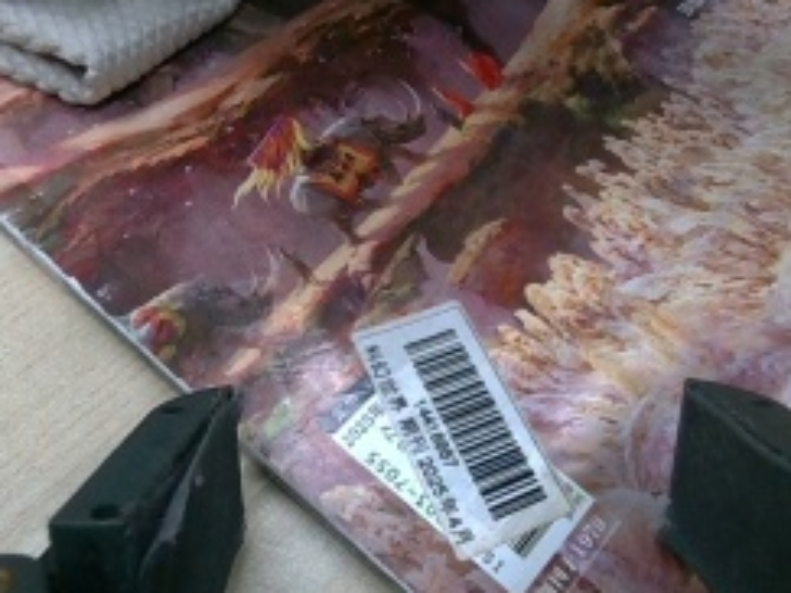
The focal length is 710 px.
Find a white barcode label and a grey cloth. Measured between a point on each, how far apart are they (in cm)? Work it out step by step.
White barcode label: pixel (493, 487), depth ≈ 10.4 cm
Grey cloth: pixel (76, 43), depth ≈ 13.2 cm
Difference in the image plane ≈ 10.8 cm
Depth difference = 13.2 - 10.4 = 2.8 cm
Distance = √(difference in the image plane² + depth difference²) = √(10.8² + 2.8²) = 11.2 cm
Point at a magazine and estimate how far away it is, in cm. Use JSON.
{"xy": [457, 210], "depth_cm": 12.8}
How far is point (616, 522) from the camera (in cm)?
10.3
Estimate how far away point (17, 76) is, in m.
0.14
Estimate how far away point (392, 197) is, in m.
0.13
